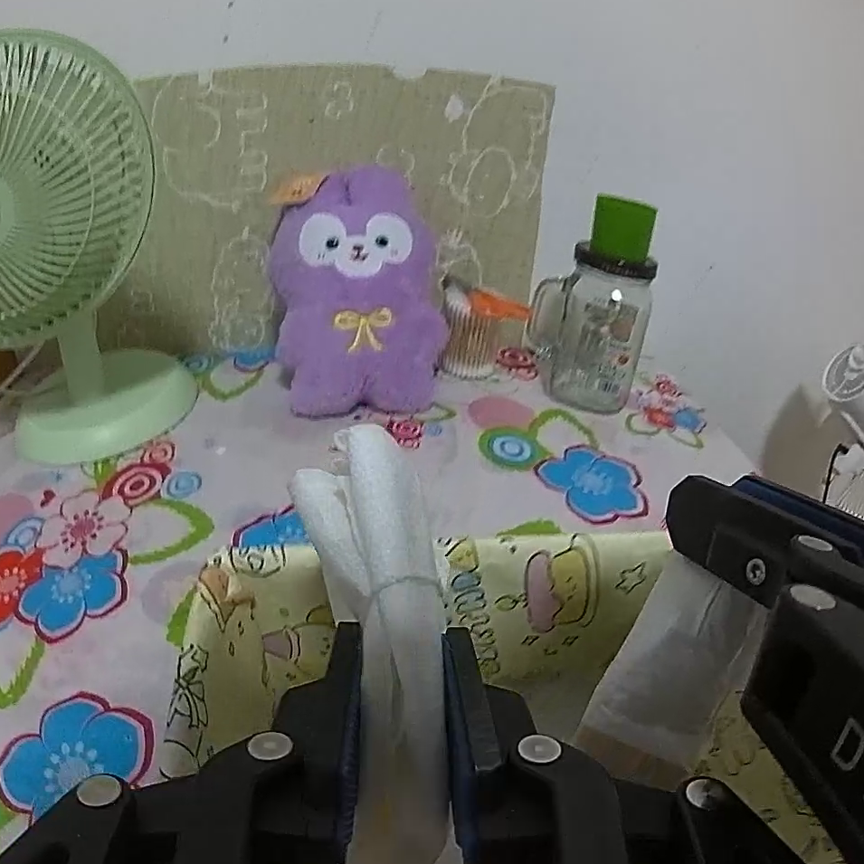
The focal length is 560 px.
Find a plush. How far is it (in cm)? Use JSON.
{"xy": [352, 254], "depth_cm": 41.1}
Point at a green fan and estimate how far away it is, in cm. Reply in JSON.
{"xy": [5, 176], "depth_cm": 21.8}
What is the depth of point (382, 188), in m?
0.435
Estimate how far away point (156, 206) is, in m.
0.444
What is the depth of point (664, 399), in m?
0.509
